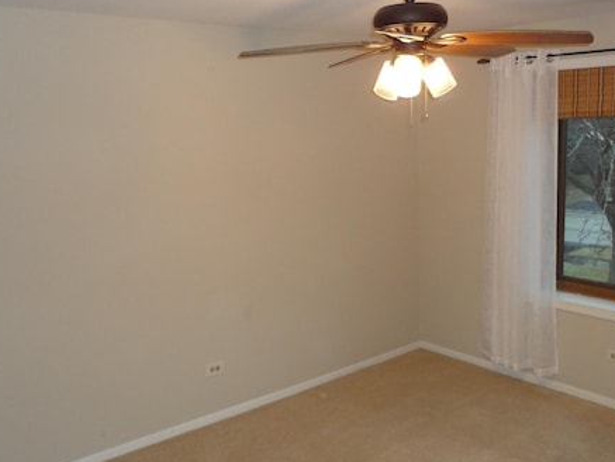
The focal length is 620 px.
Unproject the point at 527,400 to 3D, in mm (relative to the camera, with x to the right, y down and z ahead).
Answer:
(1433, 1106, 4020)

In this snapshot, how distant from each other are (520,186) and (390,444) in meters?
1.80

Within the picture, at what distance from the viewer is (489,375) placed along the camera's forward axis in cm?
442

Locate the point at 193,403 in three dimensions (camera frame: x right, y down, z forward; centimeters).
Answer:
(-68, 104, 374)

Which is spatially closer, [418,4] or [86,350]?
[418,4]

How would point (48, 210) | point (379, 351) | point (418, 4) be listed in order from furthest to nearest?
point (379, 351) → point (48, 210) → point (418, 4)

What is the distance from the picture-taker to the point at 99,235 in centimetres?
327

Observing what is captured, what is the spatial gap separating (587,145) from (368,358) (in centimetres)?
215

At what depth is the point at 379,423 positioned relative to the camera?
3763 mm

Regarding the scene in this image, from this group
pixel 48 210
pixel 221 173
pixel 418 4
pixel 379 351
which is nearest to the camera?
pixel 418 4

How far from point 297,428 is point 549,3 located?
275 centimetres

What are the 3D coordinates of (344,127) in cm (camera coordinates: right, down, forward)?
(25, -72, 428)

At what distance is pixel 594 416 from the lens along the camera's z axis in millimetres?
3784

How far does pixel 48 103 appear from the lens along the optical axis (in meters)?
3.03

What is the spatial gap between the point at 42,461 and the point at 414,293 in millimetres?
2886

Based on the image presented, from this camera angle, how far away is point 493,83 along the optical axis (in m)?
4.03

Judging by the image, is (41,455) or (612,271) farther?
(612,271)

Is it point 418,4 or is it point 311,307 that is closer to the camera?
point 418,4

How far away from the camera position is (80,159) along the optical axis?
3.16 meters

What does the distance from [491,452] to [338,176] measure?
199 cm

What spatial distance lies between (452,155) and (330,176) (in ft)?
3.26

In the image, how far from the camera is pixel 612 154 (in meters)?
3.90

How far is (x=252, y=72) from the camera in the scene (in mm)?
3726
